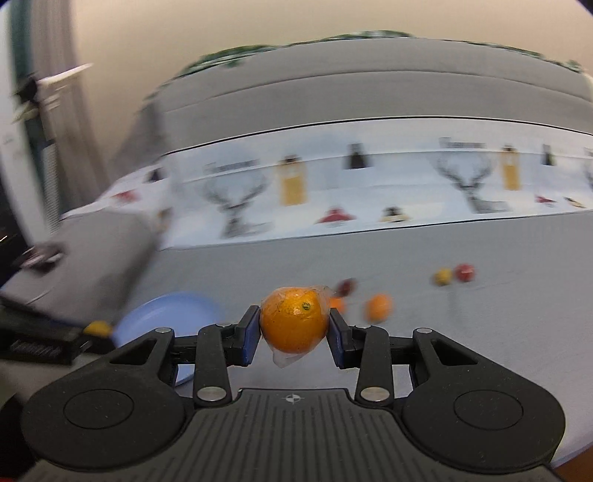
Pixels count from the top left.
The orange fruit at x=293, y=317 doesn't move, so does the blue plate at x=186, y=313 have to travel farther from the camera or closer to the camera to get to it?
closer
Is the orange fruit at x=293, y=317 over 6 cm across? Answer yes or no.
No
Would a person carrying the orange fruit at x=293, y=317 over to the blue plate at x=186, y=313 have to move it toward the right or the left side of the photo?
left
